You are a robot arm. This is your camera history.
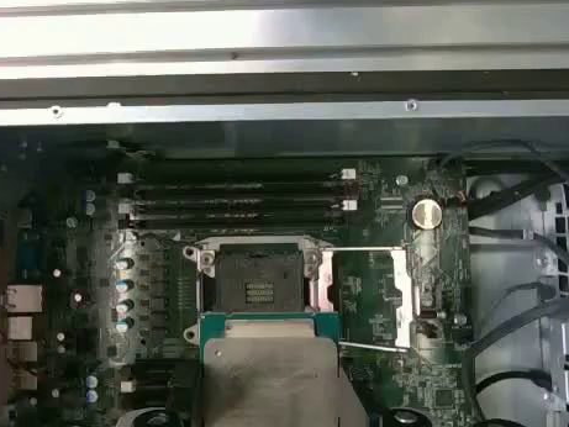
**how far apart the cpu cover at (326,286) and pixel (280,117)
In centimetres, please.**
~16.2 cm.

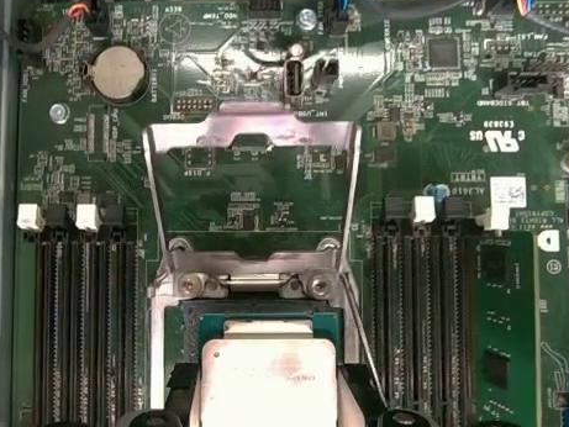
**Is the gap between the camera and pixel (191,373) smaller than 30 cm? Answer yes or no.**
Yes.

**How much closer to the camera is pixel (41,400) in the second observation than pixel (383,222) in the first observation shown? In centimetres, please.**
16.7 cm.

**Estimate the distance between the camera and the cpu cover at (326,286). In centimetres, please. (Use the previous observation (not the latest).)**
~32.4 cm.

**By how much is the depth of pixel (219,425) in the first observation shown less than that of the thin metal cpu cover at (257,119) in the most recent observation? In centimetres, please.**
2.5 cm.

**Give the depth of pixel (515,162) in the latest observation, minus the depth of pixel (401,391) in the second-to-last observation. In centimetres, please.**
-14.8 cm.

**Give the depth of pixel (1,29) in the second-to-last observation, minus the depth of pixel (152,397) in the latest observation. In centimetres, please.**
17.4 cm.

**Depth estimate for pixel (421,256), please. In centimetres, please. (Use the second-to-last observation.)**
~34.1 cm.

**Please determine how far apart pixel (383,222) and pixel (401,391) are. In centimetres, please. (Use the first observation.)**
~11.3 cm.

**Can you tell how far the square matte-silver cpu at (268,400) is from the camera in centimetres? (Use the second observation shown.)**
~15.6 cm.

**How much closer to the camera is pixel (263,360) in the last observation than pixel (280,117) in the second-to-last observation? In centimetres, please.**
3.3 cm.

